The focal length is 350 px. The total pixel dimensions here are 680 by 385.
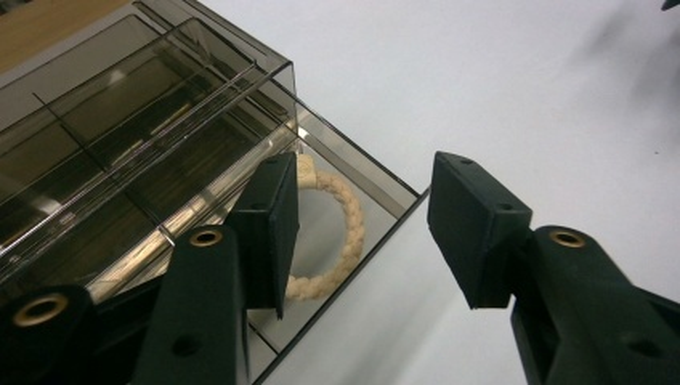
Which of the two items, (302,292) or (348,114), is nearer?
(302,292)

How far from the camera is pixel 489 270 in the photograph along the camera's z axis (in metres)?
0.080

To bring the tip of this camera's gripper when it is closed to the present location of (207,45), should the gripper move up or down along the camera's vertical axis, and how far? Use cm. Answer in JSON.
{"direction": "up", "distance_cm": 7.5}

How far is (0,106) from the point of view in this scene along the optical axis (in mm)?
188

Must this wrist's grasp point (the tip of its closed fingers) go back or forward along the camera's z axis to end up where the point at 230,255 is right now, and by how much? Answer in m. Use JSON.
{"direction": "back", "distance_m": 0.041}

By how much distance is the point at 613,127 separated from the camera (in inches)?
10.55

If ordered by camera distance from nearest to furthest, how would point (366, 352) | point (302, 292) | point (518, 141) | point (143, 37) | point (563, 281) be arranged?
1. point (563, 281)
2. point (302, 292)
3. point (366, 352)
4. point (143, 37)
5. point (518, 141)

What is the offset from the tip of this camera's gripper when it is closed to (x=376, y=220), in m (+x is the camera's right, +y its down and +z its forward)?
(0.013, 0.016, 0.115)

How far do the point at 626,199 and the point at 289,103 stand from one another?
239 millimetres

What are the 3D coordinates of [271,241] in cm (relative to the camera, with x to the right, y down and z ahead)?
(-1.6, 1.1, 8.1)

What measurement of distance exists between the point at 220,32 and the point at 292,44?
0.158 meters

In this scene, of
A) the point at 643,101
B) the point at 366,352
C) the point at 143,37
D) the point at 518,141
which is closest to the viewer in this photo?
the point at 366,352

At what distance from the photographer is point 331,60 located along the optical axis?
0.293 metres

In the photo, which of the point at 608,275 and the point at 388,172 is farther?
the point at 388,172

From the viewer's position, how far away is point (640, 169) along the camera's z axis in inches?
9.87

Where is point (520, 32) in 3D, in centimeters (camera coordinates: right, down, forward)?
(16.5, -14.6, 31.5)

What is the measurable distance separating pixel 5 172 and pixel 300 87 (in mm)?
196

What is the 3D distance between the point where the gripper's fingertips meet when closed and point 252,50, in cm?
8.7

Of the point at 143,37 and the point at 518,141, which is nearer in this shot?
the point at 143,37

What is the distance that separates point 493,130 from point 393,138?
0.077m

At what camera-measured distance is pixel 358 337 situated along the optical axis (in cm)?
19.4

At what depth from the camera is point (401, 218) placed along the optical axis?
22.2 cm

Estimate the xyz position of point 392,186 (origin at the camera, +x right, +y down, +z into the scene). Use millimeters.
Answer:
(36, -4, 239)

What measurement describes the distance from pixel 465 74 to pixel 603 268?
259 mm

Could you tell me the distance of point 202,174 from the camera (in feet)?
0.730

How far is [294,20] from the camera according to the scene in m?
0.316

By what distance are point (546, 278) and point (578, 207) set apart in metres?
0.211
